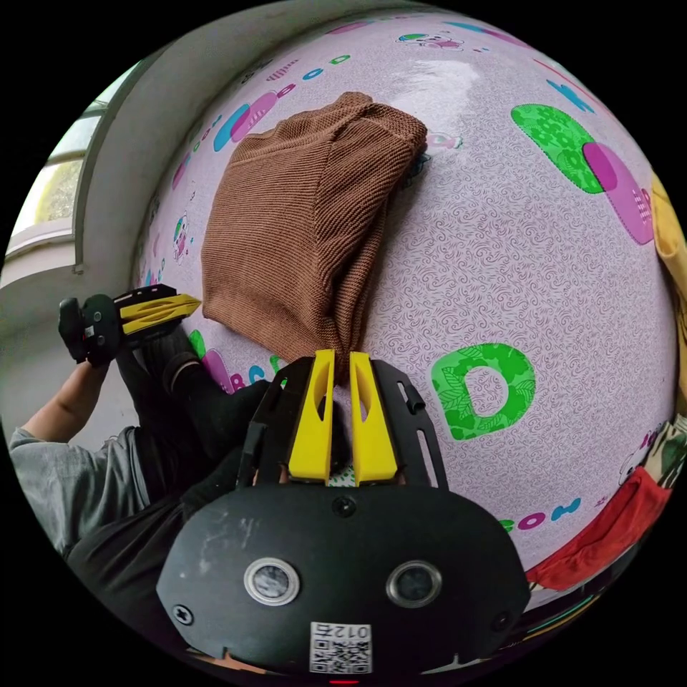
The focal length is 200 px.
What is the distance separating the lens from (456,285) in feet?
0.438

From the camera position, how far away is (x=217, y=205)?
7.10 inches

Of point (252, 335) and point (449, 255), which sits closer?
point (449, 255)

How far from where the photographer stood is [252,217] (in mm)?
164

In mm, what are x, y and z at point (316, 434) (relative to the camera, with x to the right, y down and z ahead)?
(-10, 31, 70)

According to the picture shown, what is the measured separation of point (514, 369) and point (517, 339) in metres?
0.024

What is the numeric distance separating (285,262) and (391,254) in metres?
0.090

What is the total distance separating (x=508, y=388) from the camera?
0.127 metres

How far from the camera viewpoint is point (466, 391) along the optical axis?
14.5 centimetres

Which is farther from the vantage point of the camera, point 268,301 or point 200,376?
point 200,376

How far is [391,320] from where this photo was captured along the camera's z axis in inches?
6.42

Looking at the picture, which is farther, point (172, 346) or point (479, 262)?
point (172, 346)

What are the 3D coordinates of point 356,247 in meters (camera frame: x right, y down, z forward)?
(0.009, -0.077, 0.137)

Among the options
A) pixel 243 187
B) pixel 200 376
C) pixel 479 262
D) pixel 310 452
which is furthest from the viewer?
pixel 200 376

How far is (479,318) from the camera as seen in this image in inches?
5.13

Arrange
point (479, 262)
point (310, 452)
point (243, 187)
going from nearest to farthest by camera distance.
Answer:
point (310, 452)
point (479, 262)
point (243, 187)

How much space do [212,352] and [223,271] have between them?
16.7 centimetres

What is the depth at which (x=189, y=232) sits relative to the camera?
1.021ft

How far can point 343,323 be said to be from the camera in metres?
0.158

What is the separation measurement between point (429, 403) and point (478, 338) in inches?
2.62

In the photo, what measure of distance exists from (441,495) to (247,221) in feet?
0.819

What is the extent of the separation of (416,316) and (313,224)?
0.109 metres

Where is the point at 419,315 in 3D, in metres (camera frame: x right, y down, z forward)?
(0.060, -0.029, 0.152)
